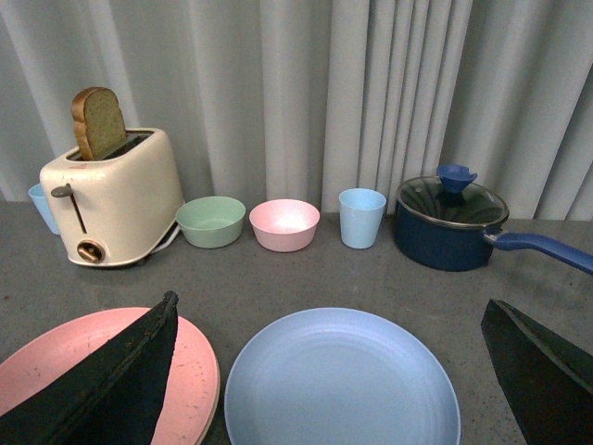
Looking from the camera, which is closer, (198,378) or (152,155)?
(198,378)

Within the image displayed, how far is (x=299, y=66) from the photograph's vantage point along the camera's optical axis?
0.587 metres

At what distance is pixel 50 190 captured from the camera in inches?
19.05

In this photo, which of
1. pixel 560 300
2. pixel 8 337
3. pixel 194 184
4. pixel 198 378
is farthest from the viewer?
pixel 194 184

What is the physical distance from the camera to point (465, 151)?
0.667m

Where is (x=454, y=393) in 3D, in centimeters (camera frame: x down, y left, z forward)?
(16.1, -15.3, 35.5)

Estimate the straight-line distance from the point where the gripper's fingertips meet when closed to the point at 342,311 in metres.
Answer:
0.363

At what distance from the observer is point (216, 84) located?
0.605 meters

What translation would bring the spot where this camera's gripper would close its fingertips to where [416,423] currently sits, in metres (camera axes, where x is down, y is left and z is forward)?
(0.167, -0.108, 0.253)

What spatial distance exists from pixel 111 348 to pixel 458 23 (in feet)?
2.018

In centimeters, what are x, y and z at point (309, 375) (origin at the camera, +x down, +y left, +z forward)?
(16.2, -1.4, 40.0)

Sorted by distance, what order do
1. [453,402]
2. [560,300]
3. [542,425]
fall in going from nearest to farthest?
[542,425] → [453,402] → [560,300]

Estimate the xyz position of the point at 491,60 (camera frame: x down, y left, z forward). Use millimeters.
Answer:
(-262, -307, 575)

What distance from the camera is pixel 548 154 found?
0.632 meters

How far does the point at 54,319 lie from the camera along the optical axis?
0.475m

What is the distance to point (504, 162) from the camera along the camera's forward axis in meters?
0.689

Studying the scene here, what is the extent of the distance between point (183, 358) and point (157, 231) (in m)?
0.254

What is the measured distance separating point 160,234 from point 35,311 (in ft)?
0.656

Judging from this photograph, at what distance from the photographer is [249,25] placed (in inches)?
23.01

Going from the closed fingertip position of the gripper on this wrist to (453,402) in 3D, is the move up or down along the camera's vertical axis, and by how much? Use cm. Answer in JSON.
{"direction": "down", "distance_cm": 14.5}

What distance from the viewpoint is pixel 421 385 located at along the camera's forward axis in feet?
1.270

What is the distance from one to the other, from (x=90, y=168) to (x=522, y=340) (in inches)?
20.92

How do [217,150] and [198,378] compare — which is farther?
[217,150]

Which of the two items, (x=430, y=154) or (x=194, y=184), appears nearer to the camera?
(x=430, y=154)

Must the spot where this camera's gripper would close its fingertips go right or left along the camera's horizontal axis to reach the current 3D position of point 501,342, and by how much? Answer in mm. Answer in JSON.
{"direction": "right", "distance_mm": 43}

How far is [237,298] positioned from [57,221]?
0.903 feet

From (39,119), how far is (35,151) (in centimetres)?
7.5
